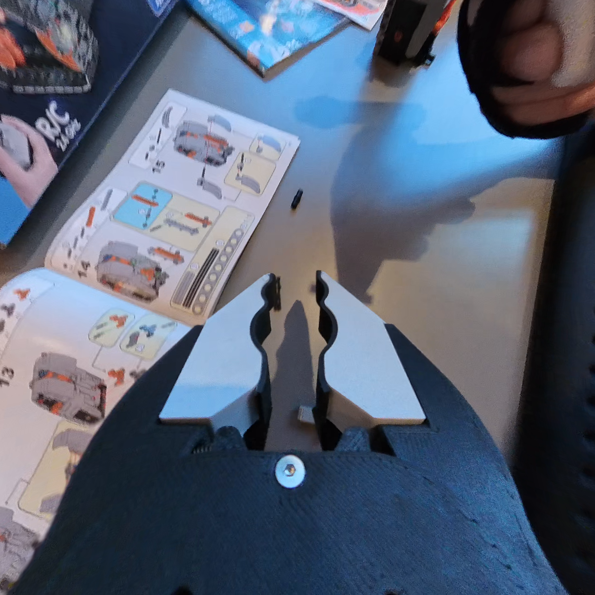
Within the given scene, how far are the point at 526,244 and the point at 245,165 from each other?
0.816 ft

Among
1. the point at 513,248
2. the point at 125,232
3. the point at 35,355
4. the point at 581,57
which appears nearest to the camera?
the point at 581,57

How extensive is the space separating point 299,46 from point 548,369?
34.8 centimetres

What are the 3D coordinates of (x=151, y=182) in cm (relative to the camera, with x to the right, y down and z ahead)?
(-11.6, -9.1, 19.9)

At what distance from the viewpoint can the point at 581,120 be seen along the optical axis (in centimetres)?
14.3

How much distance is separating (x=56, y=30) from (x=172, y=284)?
175 millimetres

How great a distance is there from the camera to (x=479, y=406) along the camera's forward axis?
0.586 ft

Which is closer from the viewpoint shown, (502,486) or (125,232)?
(502,486)

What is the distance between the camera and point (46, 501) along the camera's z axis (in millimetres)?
146

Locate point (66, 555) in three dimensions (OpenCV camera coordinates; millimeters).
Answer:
(-40, 44, 43)

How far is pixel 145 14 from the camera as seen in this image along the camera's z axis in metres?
0.201

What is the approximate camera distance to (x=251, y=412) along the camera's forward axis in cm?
7.2

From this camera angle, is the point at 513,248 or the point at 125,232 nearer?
the point at 125,232

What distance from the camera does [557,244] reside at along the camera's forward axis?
0.204 metres

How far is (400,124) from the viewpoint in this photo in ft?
0.772

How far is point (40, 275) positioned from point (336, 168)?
236 millimetres

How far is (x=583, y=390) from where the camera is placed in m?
0.165

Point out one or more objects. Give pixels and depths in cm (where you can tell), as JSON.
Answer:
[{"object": "dark box", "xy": [48, 80], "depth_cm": 16.1}, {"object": "open instruction booklet", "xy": [161, 225], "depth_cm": 18.7}, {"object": "grey table", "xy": [418, 289], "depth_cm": 19.7}, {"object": "black pin", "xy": [277, 294]}]
